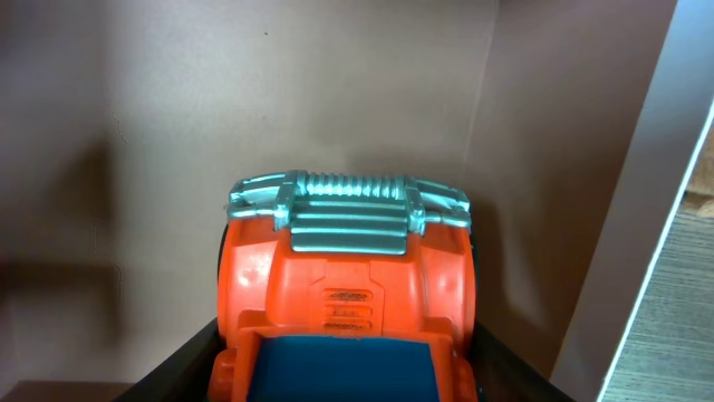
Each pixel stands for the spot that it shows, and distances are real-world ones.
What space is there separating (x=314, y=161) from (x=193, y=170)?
0.049 m

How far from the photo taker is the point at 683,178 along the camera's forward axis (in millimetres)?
69

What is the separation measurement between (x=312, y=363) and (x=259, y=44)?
0.382ft

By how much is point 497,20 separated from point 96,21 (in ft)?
0.495

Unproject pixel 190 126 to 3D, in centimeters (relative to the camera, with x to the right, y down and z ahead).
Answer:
(-6.4, -2.9, 14.2)

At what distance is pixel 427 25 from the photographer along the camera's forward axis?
0.142 m

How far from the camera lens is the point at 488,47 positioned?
147 mm

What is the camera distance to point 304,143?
149 millimetres

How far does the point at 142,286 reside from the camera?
6.21 inches

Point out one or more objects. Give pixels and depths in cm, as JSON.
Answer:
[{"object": "silver grille", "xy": [349, 226], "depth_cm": 7.5}, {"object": "container floor", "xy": [223, 112], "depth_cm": 14.2}]

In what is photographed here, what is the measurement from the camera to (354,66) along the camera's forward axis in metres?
0.143

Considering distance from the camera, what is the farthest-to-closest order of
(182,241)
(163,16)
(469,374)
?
(182,241) → (163,16) → (469,374)

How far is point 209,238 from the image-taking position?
6.11 inches

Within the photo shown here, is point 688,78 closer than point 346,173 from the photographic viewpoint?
Yes

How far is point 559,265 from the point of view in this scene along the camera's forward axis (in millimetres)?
97

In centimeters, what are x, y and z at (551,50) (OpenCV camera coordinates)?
(5.9, -4.5, 10.8)

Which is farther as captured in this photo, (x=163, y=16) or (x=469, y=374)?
(x=163, y=16)
